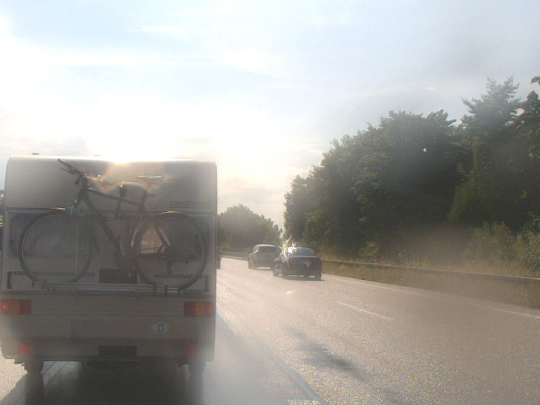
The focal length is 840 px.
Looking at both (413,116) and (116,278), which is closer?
(116,278)

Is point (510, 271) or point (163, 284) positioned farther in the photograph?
point (510, 271)

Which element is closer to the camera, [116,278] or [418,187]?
[116,278]

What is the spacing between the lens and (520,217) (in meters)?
41.1

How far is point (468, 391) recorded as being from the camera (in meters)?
9.25

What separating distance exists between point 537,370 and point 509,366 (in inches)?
18.0

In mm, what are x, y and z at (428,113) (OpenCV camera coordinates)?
(8867, -4733, 48522)

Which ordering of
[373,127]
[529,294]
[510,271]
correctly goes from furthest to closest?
[373,127]
[510,271]
[529,294]

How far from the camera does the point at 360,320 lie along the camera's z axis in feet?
58.5

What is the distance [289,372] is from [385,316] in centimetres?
921

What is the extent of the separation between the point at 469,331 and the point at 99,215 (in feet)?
32.7

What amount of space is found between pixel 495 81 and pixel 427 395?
39011mm

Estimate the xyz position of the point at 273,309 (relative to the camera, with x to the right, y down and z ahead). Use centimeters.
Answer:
(8, 250, 2052)

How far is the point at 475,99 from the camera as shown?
149ft

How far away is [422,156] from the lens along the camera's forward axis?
155 feet

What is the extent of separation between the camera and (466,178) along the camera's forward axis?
43731mm

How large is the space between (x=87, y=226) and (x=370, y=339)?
7.48m

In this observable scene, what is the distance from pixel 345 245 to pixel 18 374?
56.4 meters

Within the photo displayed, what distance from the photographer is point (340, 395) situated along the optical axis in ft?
28.8

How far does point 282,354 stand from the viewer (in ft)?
39.0

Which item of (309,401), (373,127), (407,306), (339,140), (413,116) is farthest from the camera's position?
(339,140)

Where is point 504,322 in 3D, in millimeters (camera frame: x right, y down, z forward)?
(5018, 2461, 18475)

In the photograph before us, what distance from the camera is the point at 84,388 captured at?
26.9ft
